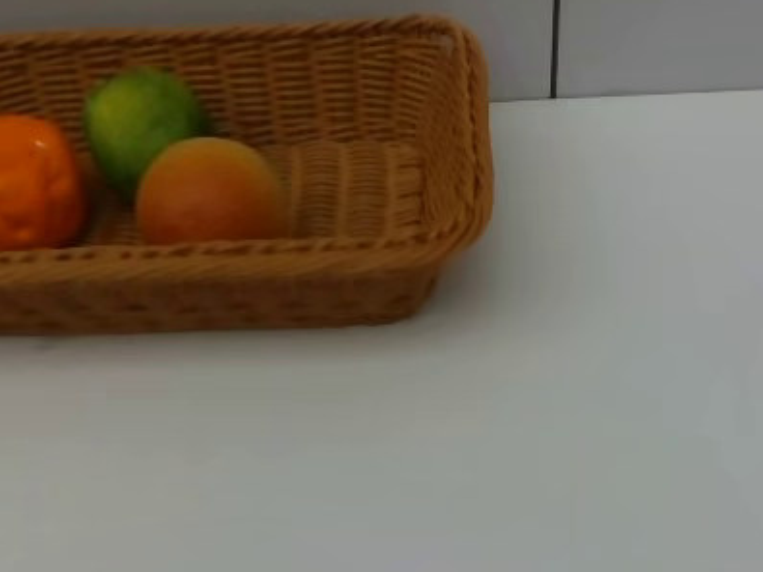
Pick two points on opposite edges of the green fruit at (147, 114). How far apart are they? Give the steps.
True size ≈ 5.7 cm
Edge pixels: (95, 156), (185, 86)
Size in the image = √((185 − 95)² + (156 − 86)²) = 114 px
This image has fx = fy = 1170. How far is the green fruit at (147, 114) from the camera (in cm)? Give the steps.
Depth = focal length × true size ÷ size in the image = 1170 × 5.7 ÷ 114 = 58.5 cm
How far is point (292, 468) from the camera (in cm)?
49.4
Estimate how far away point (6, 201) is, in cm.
54.2
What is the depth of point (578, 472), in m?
0.486
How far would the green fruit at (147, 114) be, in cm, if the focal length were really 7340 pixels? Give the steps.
Depth = focal length × true size ÷ size in the image = 7340 × 5.7 ÷ 114 = 367.0 cm
